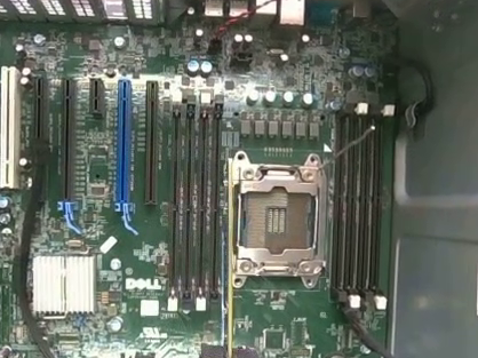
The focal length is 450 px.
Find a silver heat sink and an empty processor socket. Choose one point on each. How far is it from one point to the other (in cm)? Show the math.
Silver heat sink: at (65, 283), depth ≈ 33.3 cm
Empty processor socket: at (276, 222), depth ≈ 34.4 cm
Difference across the image ≈ 16.4 cm
Depth difference = 34.4 - 33.3 = 1.1 cm
Straight-line distance = sqrt(difference across the image^2 + depth difference^2) = sqrt(16.4^2 + 1.1^2) = 16.4 cm
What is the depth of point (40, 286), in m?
0.33
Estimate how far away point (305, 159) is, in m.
0.35
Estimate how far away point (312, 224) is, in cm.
34.6
